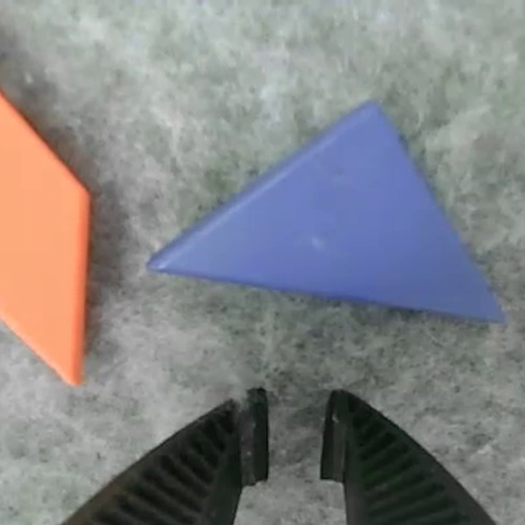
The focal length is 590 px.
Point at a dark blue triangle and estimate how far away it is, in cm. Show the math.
Pixel: (344, 223)
Edge pixels: (325, 295), (352, 112)
Size in the image = sqrt((352 - 325)^2 + (295 - 112)^2) = 185 px
Physical size: about 3.1 cm
Distance = focal length * physical size / size in the image = 590 * 3.1 / 185 = 9.9 cm
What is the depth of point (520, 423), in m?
0.13
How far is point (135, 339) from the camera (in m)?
0.12
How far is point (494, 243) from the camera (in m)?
0.12
